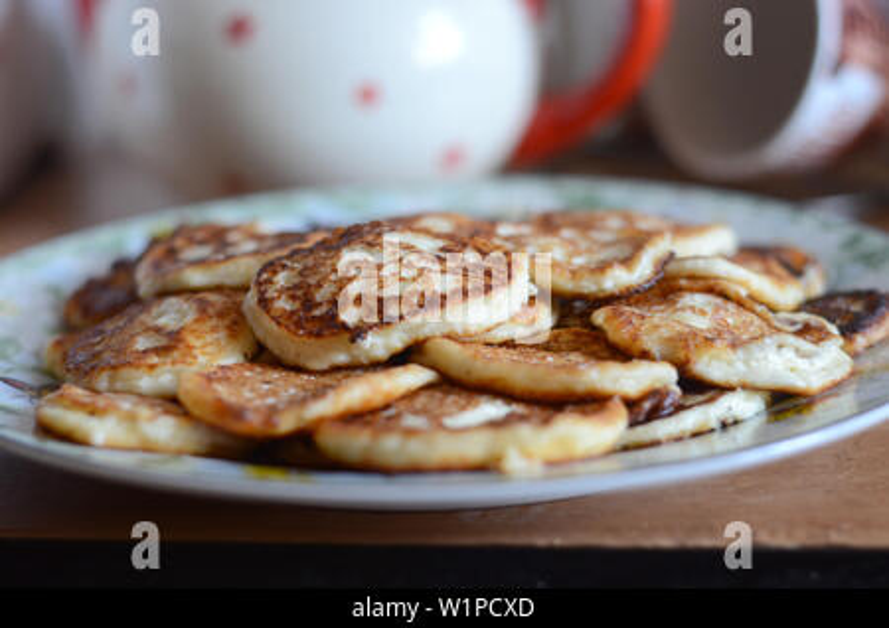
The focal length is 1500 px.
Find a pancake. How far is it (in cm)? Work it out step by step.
Location: (469, 433)
Edges: (315, 437), (623, 429)
Span in pixels = √((623 - 315)² + (437 - 429)²) = 308 px
Actual span ≈ 8.2 cm
Depth = focal length · actual span / span in pixels = 1500 · 8.2 / 308 = 39.9 cm
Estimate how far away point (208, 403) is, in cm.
41.6
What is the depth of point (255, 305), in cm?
46.4
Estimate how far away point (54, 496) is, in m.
0.445
